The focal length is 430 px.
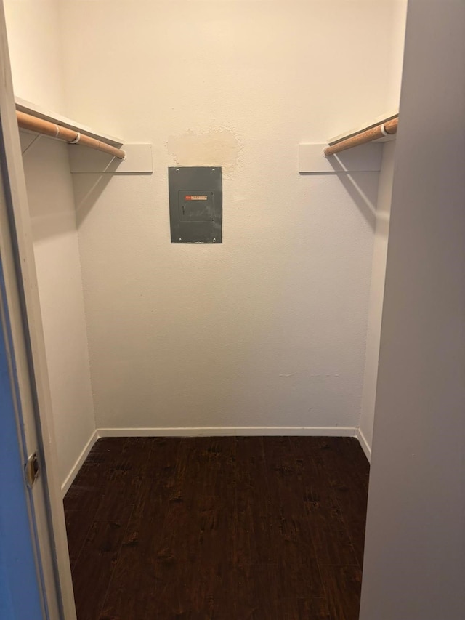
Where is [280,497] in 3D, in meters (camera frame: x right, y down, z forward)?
(0.25, 0.97, 2.24)

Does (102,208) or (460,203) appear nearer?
(460,203)

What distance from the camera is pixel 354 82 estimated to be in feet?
7.61

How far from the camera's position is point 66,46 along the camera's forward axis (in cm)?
225

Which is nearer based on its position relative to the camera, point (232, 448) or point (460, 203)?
point (460, 203)

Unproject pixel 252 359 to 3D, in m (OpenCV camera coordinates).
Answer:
(0.12, 0.31, 2.70)

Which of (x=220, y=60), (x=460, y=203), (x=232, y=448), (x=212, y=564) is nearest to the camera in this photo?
(x=460, y=203)

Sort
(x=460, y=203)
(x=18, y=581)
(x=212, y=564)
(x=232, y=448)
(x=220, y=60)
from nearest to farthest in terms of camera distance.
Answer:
(x=460, y=203) < (x=18, y=581) < (x=212, y=564) < (x=220, y=60) < (x=232, y=448)

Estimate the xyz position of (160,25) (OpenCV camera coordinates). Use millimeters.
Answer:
(-368, -1466, 2238)

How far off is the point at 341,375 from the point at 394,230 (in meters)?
2.05

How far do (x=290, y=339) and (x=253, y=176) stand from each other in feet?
3.26

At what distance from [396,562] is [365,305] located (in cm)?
196

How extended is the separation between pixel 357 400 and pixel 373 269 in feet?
2.78

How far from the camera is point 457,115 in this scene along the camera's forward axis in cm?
57

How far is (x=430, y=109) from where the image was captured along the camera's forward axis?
0.64m

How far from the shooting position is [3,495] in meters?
0.76

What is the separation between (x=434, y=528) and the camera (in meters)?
0.64

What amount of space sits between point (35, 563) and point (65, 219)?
1.88 m

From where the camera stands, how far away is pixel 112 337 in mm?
2652

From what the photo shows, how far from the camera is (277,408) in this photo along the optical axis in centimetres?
279

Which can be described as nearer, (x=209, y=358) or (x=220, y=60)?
(x=220, y=60)

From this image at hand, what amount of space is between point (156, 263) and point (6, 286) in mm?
1856

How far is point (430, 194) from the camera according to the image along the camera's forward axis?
651mm
